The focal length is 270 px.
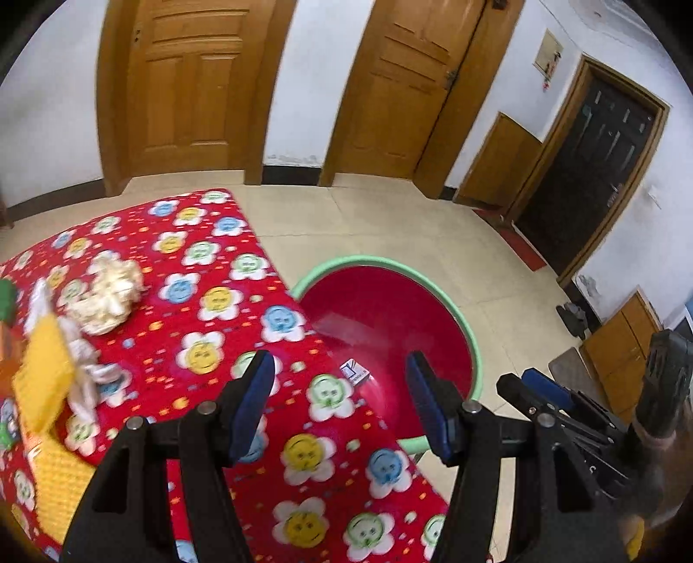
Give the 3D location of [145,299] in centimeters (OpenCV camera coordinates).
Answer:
(-18.0, 1.2, 19.4)

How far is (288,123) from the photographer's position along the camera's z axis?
46.33 inches

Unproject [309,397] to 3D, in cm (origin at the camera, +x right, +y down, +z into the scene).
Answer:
(-2.5, 8.1, 18.3)

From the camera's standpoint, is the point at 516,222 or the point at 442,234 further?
the point at 516,222

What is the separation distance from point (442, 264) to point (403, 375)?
1.041 metres

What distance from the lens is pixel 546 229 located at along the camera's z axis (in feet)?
6.175

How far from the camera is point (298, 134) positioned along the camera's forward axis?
125.3cm

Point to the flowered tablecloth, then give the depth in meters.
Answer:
(242, 312), 0.215 meters

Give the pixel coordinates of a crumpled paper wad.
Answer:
(108, 298)

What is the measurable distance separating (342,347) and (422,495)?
0.358 meters

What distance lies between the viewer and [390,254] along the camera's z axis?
4.208 ft

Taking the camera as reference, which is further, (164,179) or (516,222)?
(516,222)

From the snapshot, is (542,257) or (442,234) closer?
(442,234)

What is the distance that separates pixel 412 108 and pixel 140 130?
1.764 m

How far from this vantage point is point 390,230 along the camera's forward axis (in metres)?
1.430

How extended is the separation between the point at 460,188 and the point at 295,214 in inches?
54.67

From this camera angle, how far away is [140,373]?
0.499ft

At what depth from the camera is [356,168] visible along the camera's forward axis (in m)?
1.783

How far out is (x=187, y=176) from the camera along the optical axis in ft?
4.260
